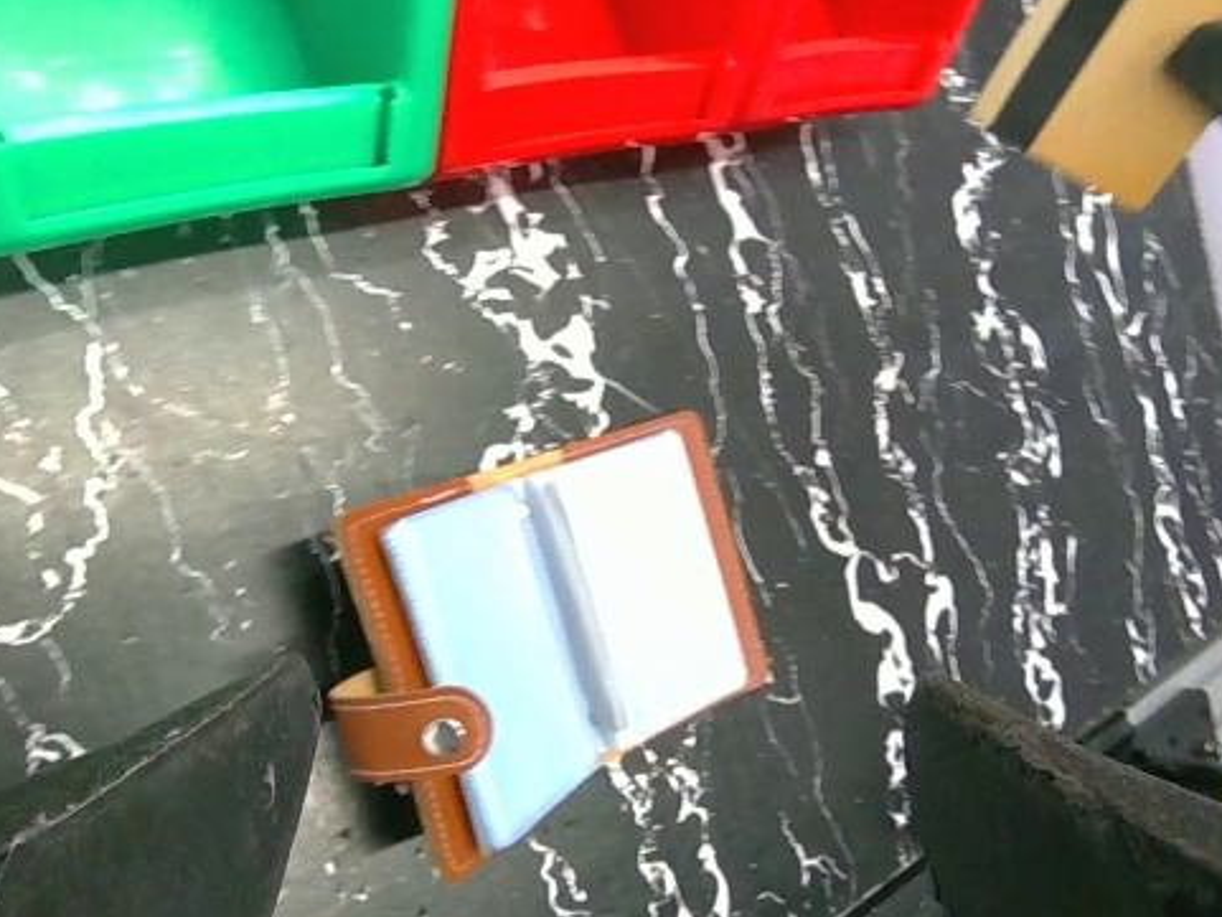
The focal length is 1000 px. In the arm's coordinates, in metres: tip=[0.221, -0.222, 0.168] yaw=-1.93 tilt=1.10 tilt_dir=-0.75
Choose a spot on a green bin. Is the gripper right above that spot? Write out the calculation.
Green bin: at (90, 90)
Where the gripper would land: (350, 680)
Offset right in the image ≈ -0.055 m
Offset up in the image ≈ 0.149 m
Image right, in the arm's axes = (cos(yaw), sin(yaw)) = (cos(-1.93), sin(-1.93)) = (-0.352, -0.936)
Image up, in the arm's axes = (-sin(yaw), cos(yaw)) = (0.936, -0.352)
Move = offset right · image right + offset up · image up = -0.055 · (-0.352, -0.936) + 0.149 · (0.936, -0.352) = (0.159, -0.001) m
New position = tip + move = (0.221, -0.222) + (0.159, -0.001) = (0.380, -0.223) m
Length of the move = √(0.159² + (-0.001)²) = 0.159 m
Lined up (within 0.02 m)? 0.159 ≥ 0.02, so no
